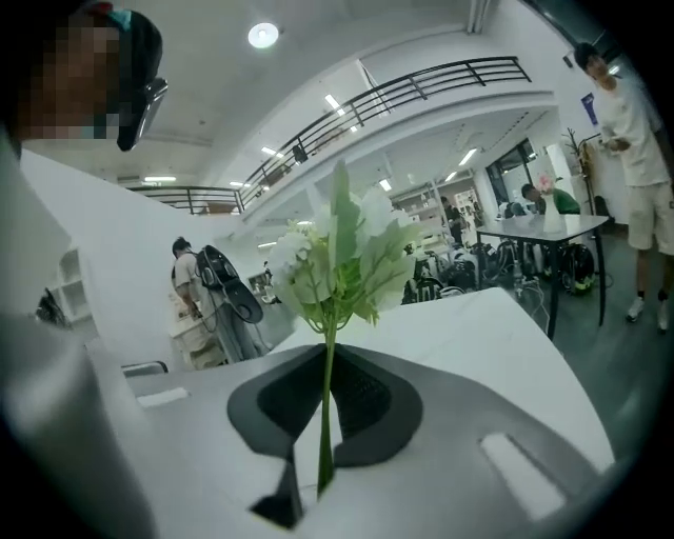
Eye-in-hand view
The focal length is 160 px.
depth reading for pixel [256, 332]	6.2 ft.
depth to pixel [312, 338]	1.7 ft.
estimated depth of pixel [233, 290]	4.3 ft.
